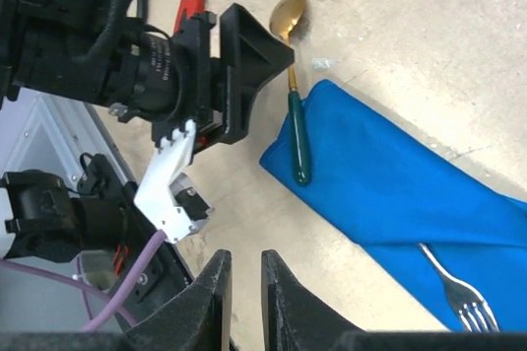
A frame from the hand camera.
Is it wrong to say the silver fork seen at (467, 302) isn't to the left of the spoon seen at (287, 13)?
no
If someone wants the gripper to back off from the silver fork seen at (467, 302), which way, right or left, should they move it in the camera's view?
left
